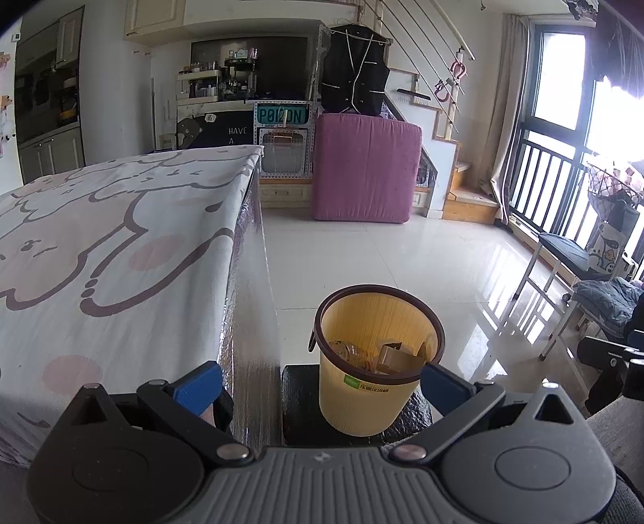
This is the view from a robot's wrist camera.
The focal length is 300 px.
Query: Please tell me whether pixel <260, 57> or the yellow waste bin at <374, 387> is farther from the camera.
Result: pixel <260, 57>
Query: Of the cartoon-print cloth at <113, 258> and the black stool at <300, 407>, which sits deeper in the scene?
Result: black stool
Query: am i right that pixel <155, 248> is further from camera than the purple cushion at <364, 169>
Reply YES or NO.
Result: NO.
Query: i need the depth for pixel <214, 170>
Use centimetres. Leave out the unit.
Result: 44.7
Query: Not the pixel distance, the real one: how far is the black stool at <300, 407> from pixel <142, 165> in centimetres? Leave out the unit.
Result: 66.1
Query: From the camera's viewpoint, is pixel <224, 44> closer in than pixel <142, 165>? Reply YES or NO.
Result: NO.
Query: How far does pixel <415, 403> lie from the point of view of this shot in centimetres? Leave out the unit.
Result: 72.6
